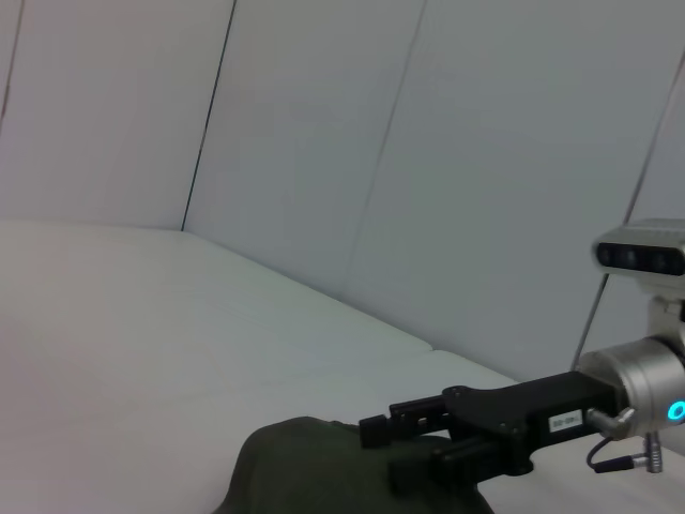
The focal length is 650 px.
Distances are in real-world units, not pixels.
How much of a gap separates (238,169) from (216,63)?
7.61 inches

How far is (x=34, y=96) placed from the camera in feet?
3.042

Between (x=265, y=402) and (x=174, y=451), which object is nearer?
(x=174, y=451)

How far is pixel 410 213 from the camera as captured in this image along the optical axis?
0.968m

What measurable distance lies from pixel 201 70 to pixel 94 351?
0.688 metres

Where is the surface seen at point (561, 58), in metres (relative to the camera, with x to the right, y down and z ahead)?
(0.290, -0.261, 0.846)

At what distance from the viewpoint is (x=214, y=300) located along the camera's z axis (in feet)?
2.798

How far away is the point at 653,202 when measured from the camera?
78.3 cm

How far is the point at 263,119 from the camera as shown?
44.13 inches

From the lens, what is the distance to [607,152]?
81.1 centimetres

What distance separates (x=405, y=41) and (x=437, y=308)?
0.401m

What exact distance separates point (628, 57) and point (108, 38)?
0.726 meters

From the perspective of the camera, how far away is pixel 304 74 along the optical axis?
1.075m

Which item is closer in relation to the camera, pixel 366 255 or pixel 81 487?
pixel 81 487

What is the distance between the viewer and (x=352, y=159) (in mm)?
1025

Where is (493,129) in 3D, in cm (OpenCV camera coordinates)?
(21.7, -18.1, 89.7)

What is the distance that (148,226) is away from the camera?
1.159m

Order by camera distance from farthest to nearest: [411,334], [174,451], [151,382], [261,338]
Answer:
[411,334]
[261,338]
[151,382]
[174,451]

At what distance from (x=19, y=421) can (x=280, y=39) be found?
820 mm

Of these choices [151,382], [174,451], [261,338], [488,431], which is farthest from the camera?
[261,338]

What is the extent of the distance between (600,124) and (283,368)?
0.496m

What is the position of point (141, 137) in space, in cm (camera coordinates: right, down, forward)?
(-32.1, -20.6, 109.0)

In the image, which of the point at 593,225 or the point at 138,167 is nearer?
the point at 593,225
